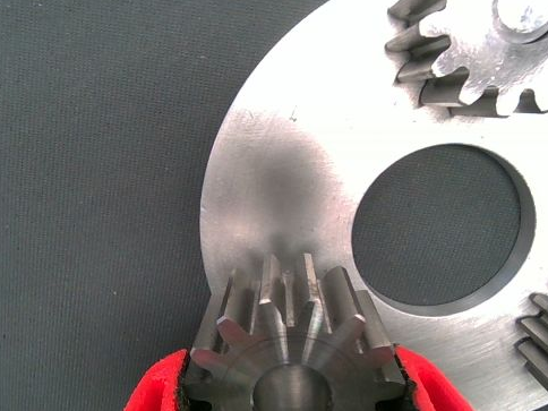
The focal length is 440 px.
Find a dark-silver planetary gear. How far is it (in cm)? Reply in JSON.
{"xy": [292, 352], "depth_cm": 8.1}
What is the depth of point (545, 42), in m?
0.079
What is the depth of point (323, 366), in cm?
8.1
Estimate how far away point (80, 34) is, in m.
0.115
